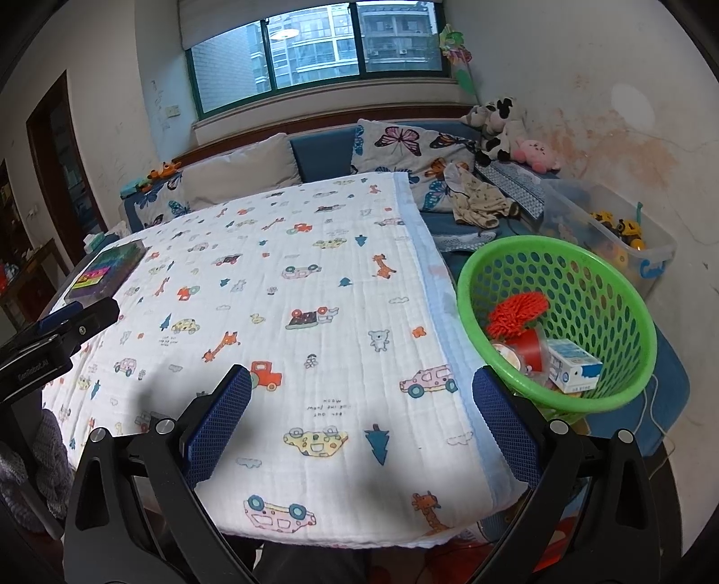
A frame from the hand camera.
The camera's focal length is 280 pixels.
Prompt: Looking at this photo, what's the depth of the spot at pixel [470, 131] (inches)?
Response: 46.6 in.

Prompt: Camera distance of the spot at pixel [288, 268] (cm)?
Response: 36.6 cm.

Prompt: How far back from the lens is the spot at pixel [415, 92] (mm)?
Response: 1610 mm.

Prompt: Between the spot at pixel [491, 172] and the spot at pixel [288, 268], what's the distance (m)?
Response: 1.155 m.

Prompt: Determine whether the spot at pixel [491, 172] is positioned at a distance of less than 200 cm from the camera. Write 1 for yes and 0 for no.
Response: 1

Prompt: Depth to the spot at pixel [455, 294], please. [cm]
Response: 27.3 cm.

